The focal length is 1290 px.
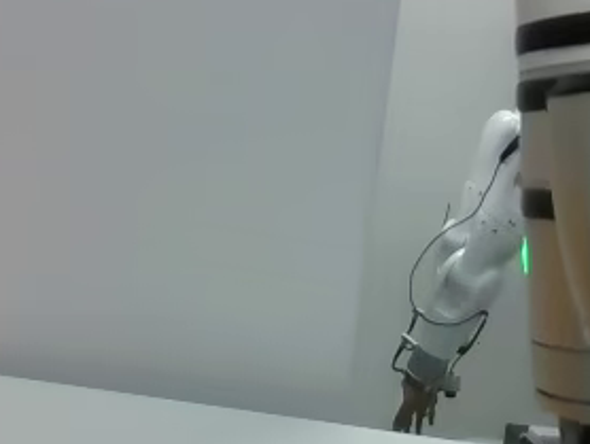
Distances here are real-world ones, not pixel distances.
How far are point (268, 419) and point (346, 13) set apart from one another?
0.830 feet

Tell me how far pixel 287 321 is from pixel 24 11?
10.10 inches

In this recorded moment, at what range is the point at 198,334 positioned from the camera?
2.747ft

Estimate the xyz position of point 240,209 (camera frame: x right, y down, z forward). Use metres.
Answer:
(-0.034, -0.008, 0.825)

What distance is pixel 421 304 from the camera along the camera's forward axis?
2.083 metres

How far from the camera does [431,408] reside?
2.201 meters

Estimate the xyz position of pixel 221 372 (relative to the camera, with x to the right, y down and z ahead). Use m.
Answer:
(-0.048, 0.099, 0.841)

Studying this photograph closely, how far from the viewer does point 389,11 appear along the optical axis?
0.808m

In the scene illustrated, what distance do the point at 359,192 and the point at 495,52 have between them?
173.1 centimetres

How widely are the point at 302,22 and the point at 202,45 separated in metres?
0.063

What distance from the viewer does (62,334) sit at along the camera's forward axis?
83.7 cm

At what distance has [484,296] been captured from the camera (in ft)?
6.484

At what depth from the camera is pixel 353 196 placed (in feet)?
2.704

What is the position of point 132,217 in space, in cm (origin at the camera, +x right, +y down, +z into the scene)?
(-10.4, -0.3, 82.6)

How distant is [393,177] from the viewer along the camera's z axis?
2.572m

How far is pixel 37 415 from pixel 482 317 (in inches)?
52.47

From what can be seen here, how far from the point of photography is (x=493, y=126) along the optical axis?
2.240 metres

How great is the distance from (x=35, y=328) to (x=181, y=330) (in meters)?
0.097
